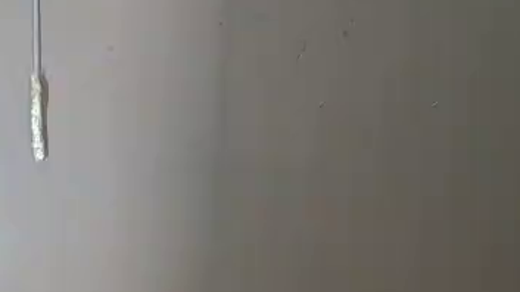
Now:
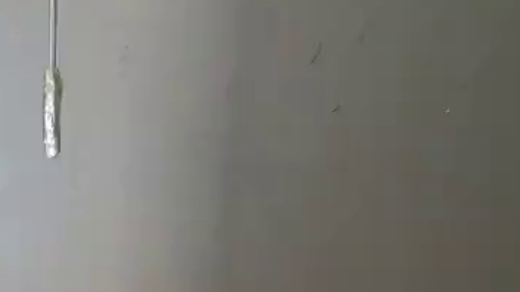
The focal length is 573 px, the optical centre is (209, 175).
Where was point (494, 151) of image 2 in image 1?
[481, 145]
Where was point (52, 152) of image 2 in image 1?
[39, 156]
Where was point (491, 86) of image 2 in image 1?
[476, 80]
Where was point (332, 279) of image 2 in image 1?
[323, 278]
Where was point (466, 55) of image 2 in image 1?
[450, 50]
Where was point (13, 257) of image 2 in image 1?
[7, 264]
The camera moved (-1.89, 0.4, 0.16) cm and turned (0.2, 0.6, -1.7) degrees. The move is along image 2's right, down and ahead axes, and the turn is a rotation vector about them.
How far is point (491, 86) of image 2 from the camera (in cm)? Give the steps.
Match in image 1: (476, 80)
Lens distortion: small
With the camera's turn undone = (476, 80) rotated by (-0.2, -0.6, 1.7) degrees = (471, 90)
Disparity in x = 471 - 491 = -20 px
Pixels from centre = 471 - 209 = 262 px
Depth = (focal length * move right - pixels from centre * move ahead) / disparity = (573 * (-1.89) - 262 * 0.16) / (-20) = (-1082.97 - 41.92) / (-20) = -1124.89 / (-20) = 56.2 cm
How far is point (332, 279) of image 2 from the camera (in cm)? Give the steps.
Match in image 1: (323, 278)
Lens distortion: small
With the camera's turn undone = (323, 278) rotated by (-0.2, -0.6, 1.7) degrees = (314, 283)
Disparity in x = 314 - 332 = -18 px
Pixels from centre = 314 - 209 = 105 px
Depth = (focal length * move right - pixels from centre * move ahead) / disparity = (573 * (-1.89) - 105 * 0.16) / (-18) = (-1082.97 - 16.8) / (-18) = -1099.77 / (-18) = 61.1 cm
